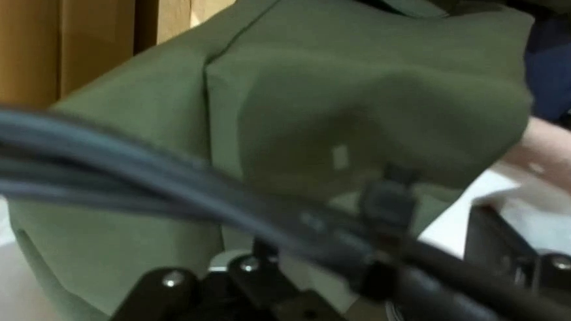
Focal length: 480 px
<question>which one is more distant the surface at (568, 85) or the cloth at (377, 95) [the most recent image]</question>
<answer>the surface at (568, 85)</answer>
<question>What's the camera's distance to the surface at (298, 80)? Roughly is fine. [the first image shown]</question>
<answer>6 inches</answer>
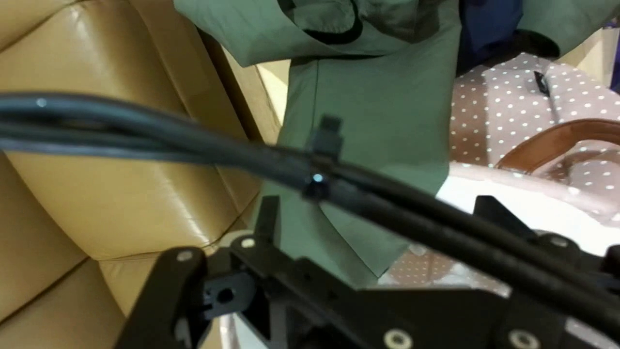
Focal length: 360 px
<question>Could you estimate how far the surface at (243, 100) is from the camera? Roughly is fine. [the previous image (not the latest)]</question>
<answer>6 inches</answer>
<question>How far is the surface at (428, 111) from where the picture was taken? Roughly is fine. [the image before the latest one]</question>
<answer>5 inches</answer>
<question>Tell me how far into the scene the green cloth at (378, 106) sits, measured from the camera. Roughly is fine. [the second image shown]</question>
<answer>11 inches</answer>
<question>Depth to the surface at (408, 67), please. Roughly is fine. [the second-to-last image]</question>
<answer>6 inches</answer>
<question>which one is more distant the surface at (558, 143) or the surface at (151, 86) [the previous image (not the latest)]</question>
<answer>the surface at (151, 86)</answer>
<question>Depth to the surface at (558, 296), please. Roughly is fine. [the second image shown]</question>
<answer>3 inches</answer>
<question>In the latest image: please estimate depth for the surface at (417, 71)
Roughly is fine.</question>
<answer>11 inches</answer>
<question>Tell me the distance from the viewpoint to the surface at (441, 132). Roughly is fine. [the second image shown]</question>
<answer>10 inches</answer>
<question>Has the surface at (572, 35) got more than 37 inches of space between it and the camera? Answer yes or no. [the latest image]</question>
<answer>no</answer>
